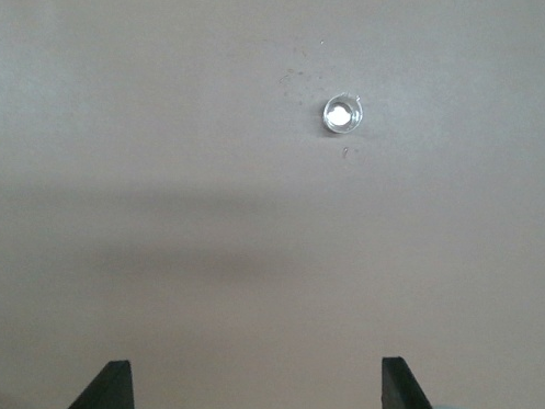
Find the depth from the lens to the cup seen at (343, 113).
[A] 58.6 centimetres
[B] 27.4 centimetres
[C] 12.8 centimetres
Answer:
[A] 58.6 centimetres
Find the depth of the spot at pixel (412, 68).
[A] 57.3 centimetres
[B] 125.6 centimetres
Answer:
[A] 57.3 centimetres
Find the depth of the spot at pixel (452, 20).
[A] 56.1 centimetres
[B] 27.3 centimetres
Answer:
[A] 56.1 centimetres
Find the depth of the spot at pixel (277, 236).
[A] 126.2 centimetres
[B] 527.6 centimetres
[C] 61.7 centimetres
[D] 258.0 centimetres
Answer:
[C] 61.7 centimetres
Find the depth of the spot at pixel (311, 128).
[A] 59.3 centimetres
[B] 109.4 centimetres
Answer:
[A] 59.3 centimetres
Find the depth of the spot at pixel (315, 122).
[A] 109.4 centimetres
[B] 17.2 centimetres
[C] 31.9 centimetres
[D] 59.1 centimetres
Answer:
[D] 59.1 centimetres
